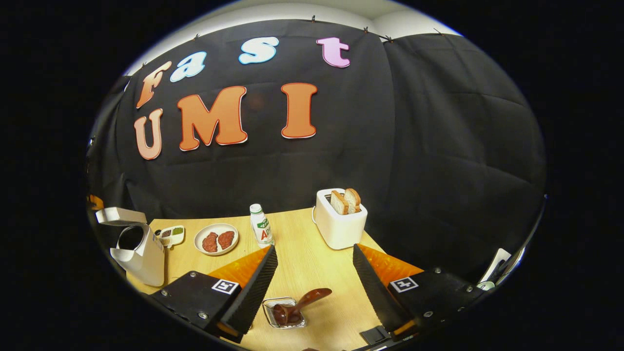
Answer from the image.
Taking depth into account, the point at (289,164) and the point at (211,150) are thirty-nine centimetres apart.
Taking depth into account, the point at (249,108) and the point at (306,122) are twenty-seven centimetres apart.
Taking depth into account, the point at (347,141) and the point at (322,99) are twenty-seven centimetres apart.
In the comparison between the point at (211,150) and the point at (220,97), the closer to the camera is the point at (220,97).
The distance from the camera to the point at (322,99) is sixty-six centimetres.
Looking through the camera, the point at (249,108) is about fifty-nine centimetres away.
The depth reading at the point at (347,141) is seventy-seven centimetres.
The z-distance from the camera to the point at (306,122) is sixty-eight centimetres.
